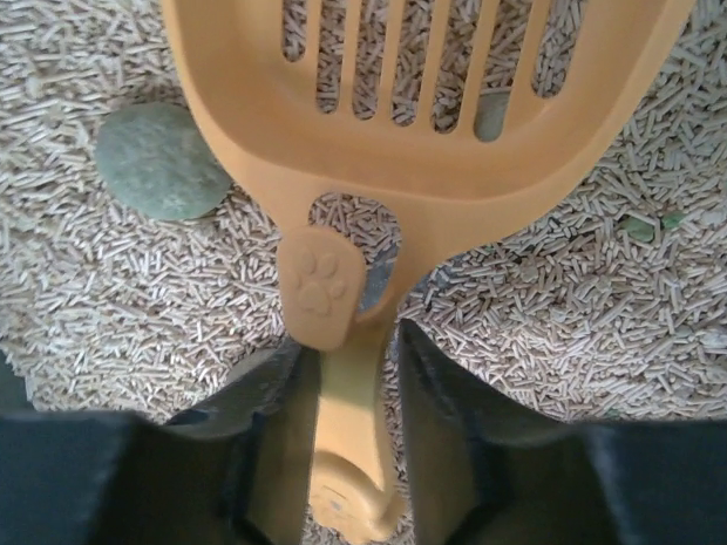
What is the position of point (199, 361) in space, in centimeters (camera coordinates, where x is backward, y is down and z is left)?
(-16.3, 3.2, 5.8)

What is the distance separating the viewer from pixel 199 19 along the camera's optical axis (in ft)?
0.342

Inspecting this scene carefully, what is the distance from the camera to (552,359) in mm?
150

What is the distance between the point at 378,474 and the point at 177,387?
80 millimetres

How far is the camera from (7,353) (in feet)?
0.500

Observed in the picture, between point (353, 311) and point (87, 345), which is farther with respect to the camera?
point (87, 345)

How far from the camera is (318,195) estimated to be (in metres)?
0.104

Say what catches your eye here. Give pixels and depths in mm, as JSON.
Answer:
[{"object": "orange slotted scoop", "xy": [337, 380], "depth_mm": 128}]

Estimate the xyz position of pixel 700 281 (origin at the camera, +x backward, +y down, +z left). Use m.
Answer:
(-0.133, 0.003, -0.099)

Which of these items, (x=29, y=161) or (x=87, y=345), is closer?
(x=29, y=161)

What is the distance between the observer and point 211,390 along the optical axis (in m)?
0.168

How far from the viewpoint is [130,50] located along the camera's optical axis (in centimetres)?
12.0

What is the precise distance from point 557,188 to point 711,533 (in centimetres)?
6.9

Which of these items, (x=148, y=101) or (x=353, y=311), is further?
(x=148, y=101)

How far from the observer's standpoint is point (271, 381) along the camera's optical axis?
0.094 meters

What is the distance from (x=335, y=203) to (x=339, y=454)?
0.082 meters

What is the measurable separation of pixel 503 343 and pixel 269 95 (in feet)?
0.344

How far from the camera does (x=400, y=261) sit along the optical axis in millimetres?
106
